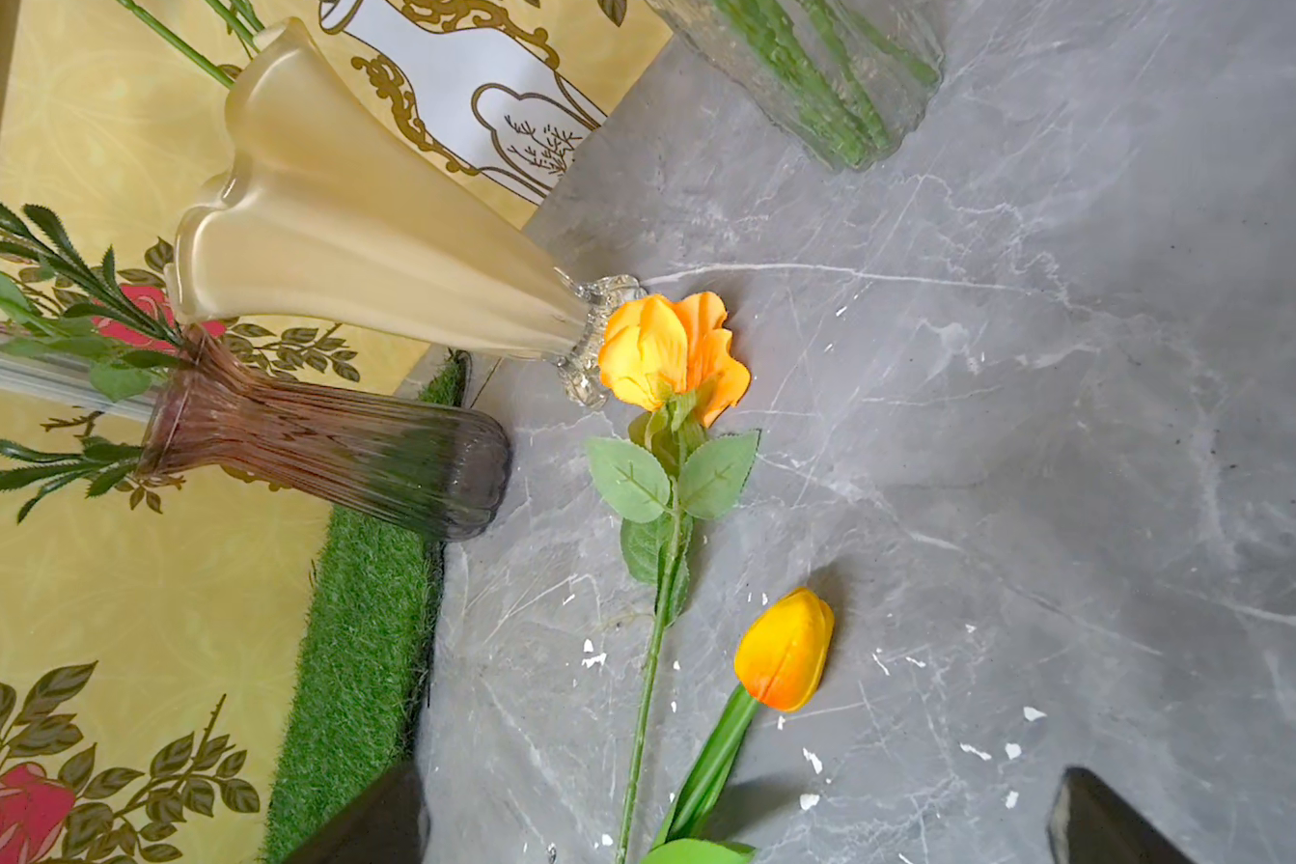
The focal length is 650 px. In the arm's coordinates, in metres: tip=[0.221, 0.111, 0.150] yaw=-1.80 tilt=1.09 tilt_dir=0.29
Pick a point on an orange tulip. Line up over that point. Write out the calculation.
Orange tulip: pixel (780, 656)
Spot straight below the gripper: (1083, 770)
Error right in the image ≈ -0.093 m
Error up in the image ≈ 0.034 m
Image right, in the arm's axes = (cos(yaw), sin(yaw)) = (cos(-1.80), sin(-1.80)) = (-0.227, -0.974)
Image up, in the arm's axes = (-sin(yaw), cos(yaw)) = (0.974, -0.227)
Move = error right × image right + error up × image up = -0.093 × (-0.227, -0.974) + 0.034 × (0.974, -0.227) = (0.054, 0.083) m
New position = tip + move = (0.221, 0.111) + (0.054, 0.083) = (0.275, 0.194) m
Length of the move = √(0.054² + 0.083²) = 0.099 m
Lined up to begin with (within 0.02 m)? 0.099 ≥ 0.02, so no
